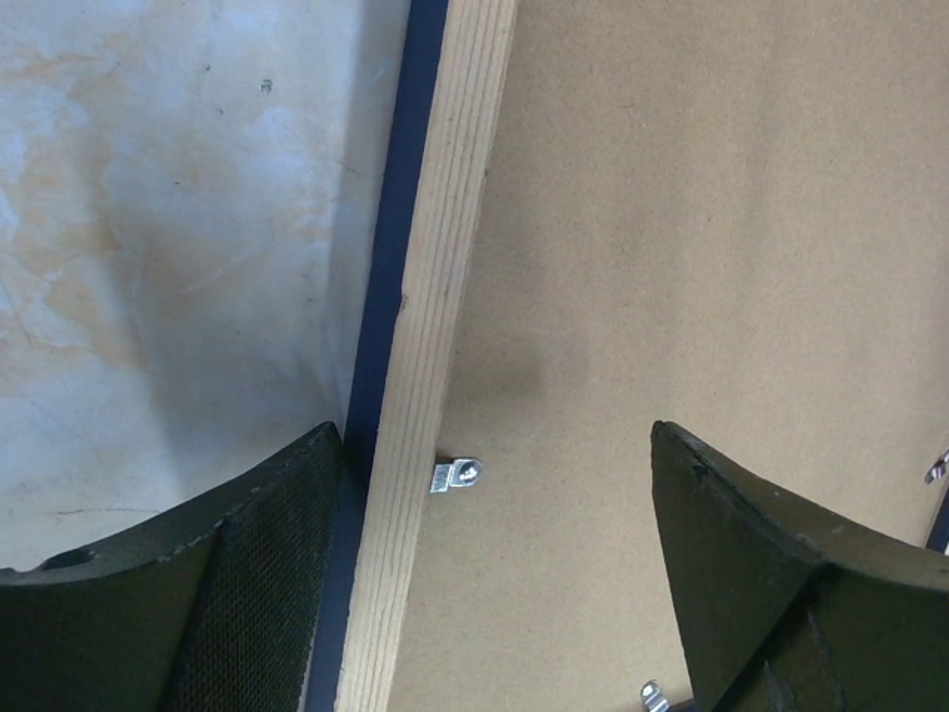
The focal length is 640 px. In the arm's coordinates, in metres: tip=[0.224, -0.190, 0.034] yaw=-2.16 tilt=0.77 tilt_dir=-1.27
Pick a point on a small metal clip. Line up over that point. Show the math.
Small metal clip: pixel (457, 473)
Where the gripper would land: (465, 417)
Error right in the image: about -0.003 m
Error up in the image: about -0.015 m
Image right, in the arm's axes = (cos(yaw), sin(yaw)) = (cos(-2.16), sin(-2.16)) = (-0.556, -0.831)
Image up, in the arm's axes = (-sin(yaw), cos(yaw)) = (0.831, -0.556)
Move = error right * image right + error up * image up = -0.003 * (-0.556, -0.831) + (-0.015) * (0.831, -0.556) = (-0.011, 0.011) m
New position = tip + move = (0.224, -0.190) + (-0.011, 0.011) = (0.213, -0.179) m
Length of the move = sqrt((-0.011)^2 + 0.011^2) = 0.016 m
Already lined up (within 0.02 m)? 0.016 < 0.02, so yes
